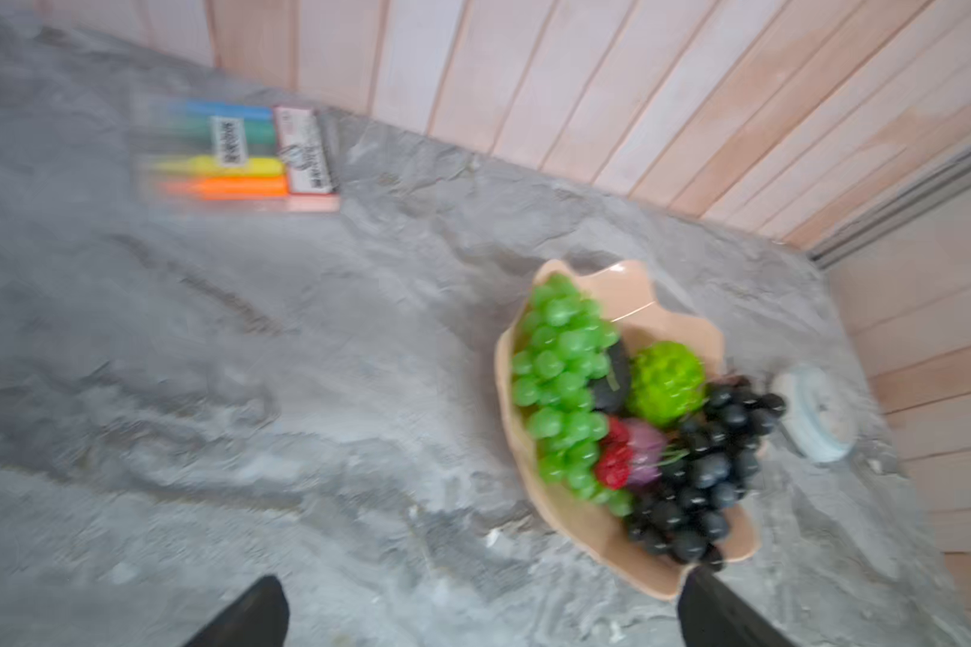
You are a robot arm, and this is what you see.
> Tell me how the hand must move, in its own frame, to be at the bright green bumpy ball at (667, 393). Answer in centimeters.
15 cm to the right, 8 cm down, 21 cm forward
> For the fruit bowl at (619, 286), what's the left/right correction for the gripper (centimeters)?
13 cm to the right
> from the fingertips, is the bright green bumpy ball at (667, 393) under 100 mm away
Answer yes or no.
no
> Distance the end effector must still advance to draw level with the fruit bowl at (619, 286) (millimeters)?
299 mm
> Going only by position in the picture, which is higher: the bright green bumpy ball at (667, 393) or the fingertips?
the bright green bumpy ball at (667, 393)
